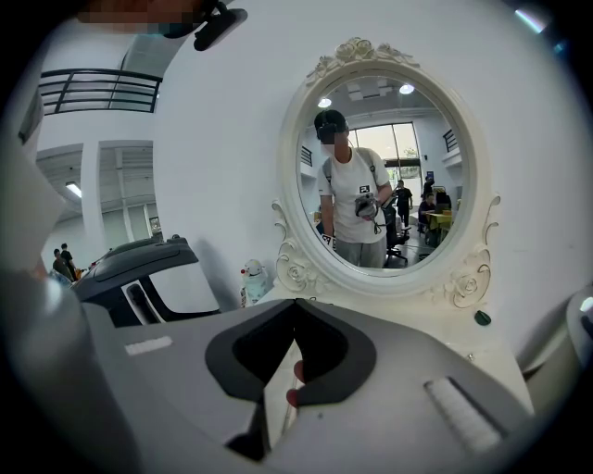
**Question:** Range to point x=385, y=285, in mm? Roughly is fine.
**Answer:** 319 millimeters

**Question:** If I drew a straight line from point x=200, y=281 to point x=385, y=285, how long would it be, in mm? Roughly is fine.
**Answer:** 750 millimeters

**Question:** Which is farther out, point x=280, y=293 or point x=200, y=281?
**Answer:** Point x=200, y=281

**Question:** Depth reading at point x=238, y=285, in mm? Roughly is fine.
**Answer:** 716 millimeters

